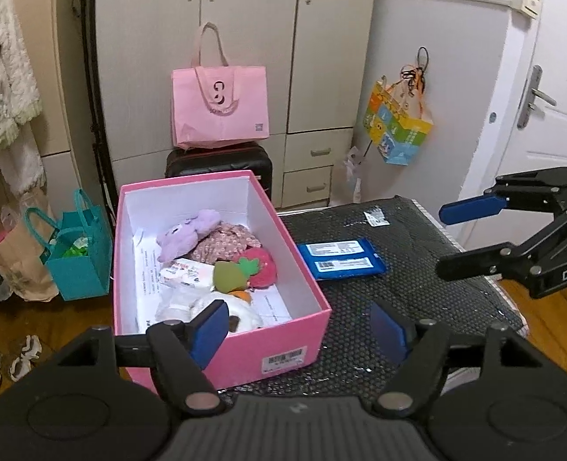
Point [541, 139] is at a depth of 87.5cm.
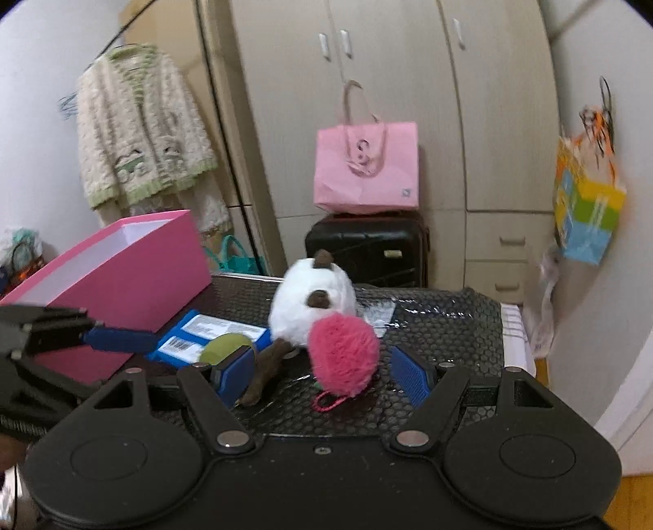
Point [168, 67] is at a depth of 87.4cm.
